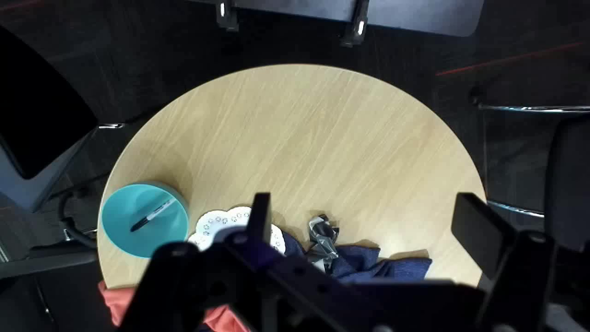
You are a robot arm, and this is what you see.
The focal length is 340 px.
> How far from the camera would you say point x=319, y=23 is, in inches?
53.0
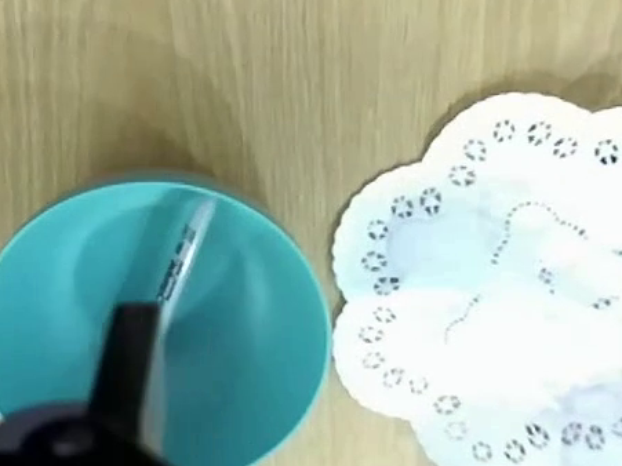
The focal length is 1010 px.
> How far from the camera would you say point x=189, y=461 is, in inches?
21.2
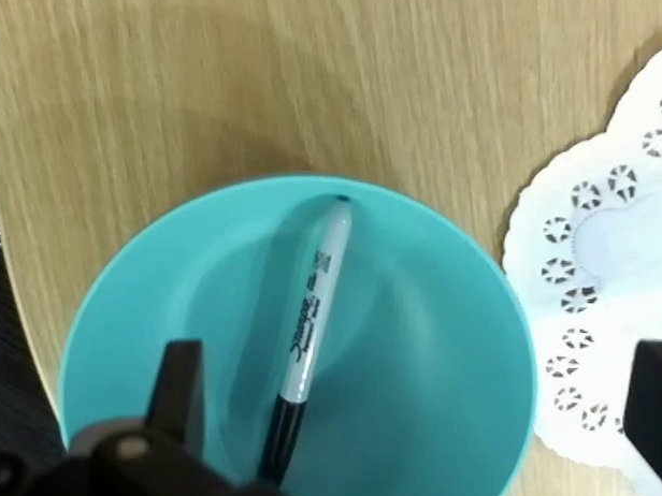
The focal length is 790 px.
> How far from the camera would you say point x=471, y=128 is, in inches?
12.9
